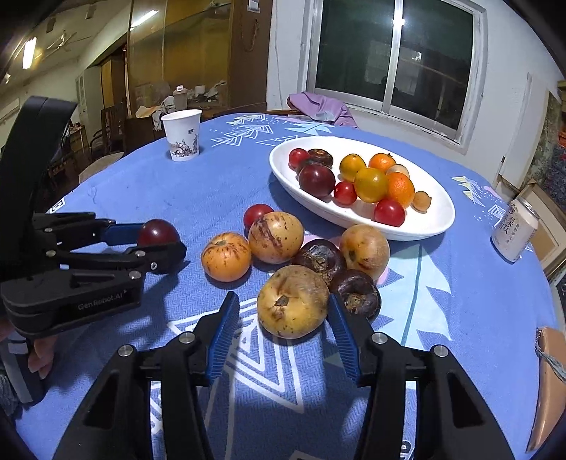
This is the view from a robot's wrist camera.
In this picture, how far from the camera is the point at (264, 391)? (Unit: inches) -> About 4.2 in.
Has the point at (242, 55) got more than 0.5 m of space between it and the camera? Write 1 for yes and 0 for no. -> 1
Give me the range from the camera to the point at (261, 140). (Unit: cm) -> Its depth is about 41.3 cm.
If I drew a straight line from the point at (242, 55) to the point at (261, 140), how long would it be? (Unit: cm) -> Around 99.1 cm.
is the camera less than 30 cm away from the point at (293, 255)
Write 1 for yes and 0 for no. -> 1
